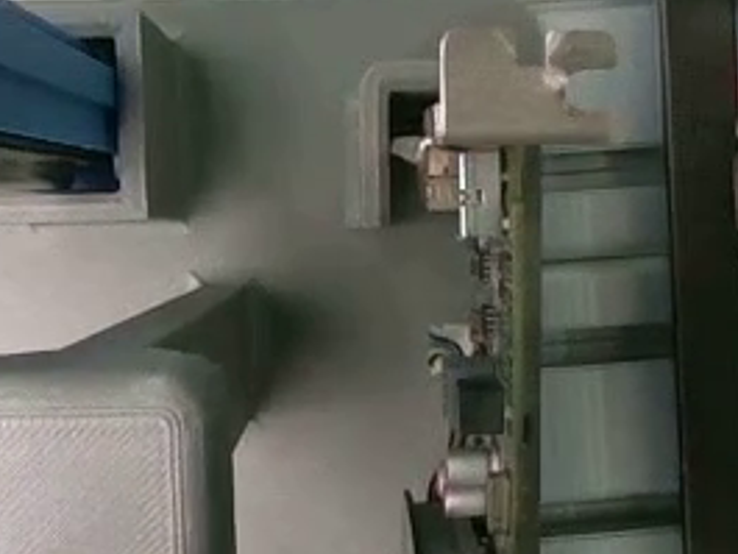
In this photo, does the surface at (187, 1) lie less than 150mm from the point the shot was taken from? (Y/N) N
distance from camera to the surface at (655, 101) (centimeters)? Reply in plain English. Measured from the camera, the surface at (655, 101) is 24.2cm away.
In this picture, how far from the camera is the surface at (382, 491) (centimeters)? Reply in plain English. Along the camera's viewing axis, the surface at (382, 491) is 24.5cm out.
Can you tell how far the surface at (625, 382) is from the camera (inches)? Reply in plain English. The surface at (625, 382) has a depth from the camera of 9.8in.
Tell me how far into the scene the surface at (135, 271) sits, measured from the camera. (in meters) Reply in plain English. From the lens, the surface at (135, 271) is about 0.243m away.
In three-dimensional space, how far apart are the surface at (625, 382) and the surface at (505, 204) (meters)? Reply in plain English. The Euclidean distance from the surface at (625, 382) to the surface at (505, 204) measures 0.099m.
